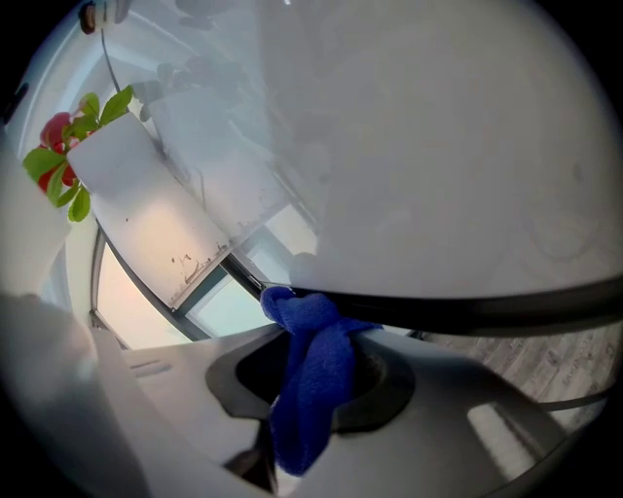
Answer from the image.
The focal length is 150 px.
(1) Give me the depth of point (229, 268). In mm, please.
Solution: Roughly 168 mm.
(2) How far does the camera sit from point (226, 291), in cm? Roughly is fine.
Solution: The depth is 74 cm.
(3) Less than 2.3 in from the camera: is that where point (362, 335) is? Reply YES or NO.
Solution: NO
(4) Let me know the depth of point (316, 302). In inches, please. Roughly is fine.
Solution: Its depth is about 4 in.
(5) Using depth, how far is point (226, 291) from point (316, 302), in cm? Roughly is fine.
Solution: Looks like 83 cm.
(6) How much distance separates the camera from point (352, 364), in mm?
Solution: 70 mm or so.
